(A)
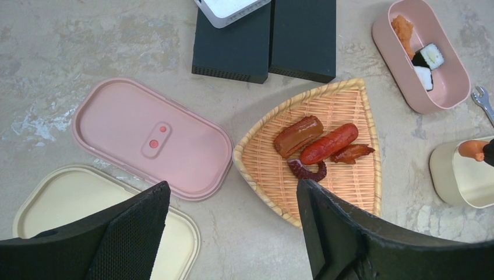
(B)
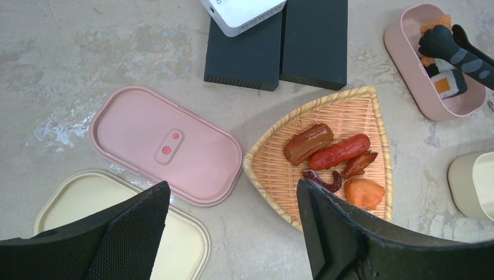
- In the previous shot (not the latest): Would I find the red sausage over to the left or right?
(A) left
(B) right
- B
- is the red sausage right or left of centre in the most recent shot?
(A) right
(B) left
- A
